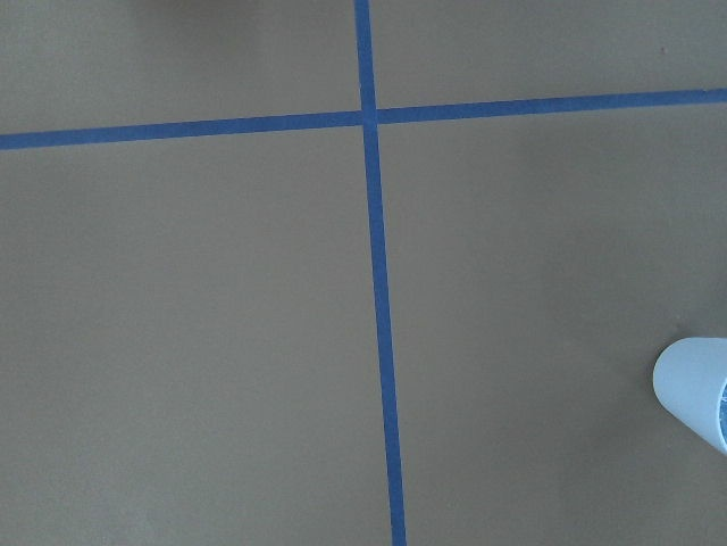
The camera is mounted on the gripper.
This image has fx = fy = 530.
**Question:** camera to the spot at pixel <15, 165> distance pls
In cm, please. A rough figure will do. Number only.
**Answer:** 36

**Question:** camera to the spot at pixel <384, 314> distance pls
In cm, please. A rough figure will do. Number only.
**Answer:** 37

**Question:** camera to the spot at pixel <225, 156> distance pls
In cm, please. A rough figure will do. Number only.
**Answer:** 36

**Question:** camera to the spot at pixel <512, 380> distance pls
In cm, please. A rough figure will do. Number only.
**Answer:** 37

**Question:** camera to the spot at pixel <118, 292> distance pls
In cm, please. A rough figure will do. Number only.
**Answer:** 36

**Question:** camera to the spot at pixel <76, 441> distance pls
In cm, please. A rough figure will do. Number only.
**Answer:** 37

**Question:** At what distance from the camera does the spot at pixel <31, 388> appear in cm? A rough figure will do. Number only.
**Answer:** 37

